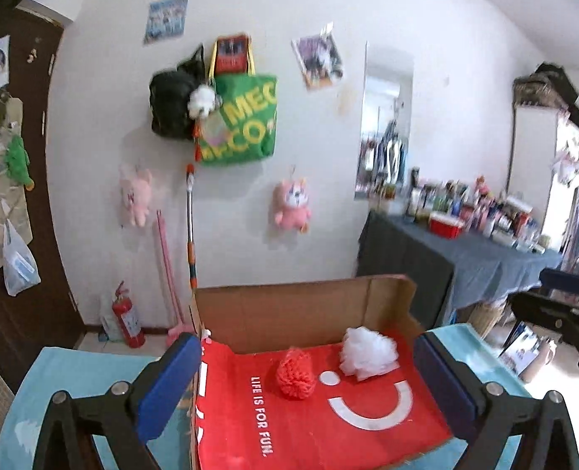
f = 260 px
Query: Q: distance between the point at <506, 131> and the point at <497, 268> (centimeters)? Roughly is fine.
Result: Estimated: 131 cm.
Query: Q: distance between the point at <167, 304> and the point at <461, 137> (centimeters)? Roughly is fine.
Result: Estimated: 205 cm.
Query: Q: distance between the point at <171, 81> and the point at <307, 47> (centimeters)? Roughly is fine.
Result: Estimated: 66 cm.
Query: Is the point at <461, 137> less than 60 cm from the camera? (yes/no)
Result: no
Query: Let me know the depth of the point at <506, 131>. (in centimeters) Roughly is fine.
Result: Maybe 128 cm.
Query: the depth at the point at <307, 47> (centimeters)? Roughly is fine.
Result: The point at <307, 47> sits about 101 cm away.
